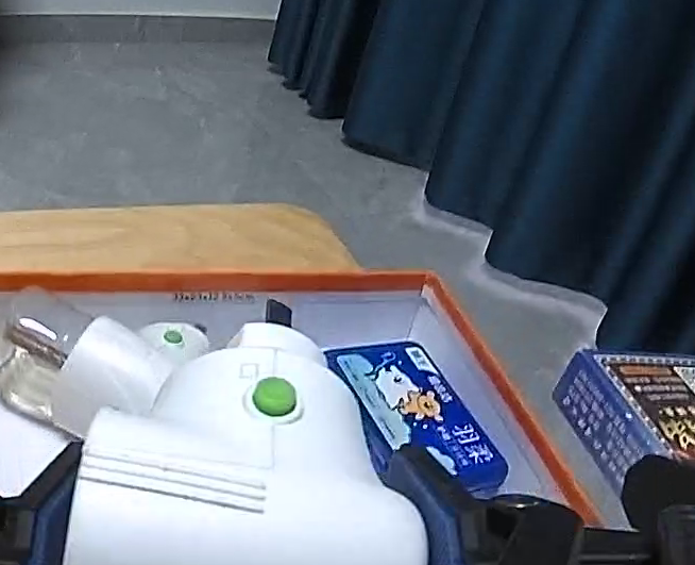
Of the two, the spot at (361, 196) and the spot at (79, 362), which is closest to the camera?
spot at (79, 362)
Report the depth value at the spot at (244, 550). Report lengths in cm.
10.4
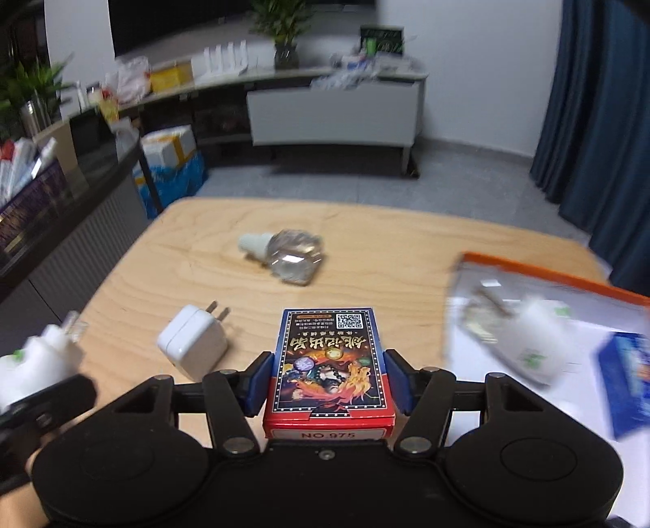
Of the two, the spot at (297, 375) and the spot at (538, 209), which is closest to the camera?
spot at (297, 375)
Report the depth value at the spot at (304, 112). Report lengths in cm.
93.7
